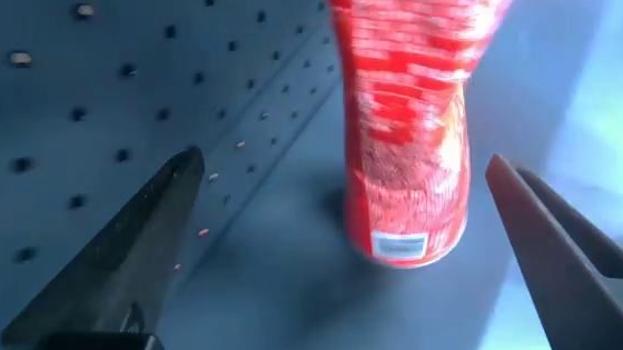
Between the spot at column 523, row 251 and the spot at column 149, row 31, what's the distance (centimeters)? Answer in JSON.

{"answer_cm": 15.4}

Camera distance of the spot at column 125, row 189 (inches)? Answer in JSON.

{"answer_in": 6.4}

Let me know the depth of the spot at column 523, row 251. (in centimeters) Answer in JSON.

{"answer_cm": 10.3}

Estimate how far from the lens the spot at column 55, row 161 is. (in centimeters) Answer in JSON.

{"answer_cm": 13.5}

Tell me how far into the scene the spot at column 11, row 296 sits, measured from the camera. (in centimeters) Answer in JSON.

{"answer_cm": 13.8}

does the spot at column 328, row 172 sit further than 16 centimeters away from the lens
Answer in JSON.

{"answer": true}

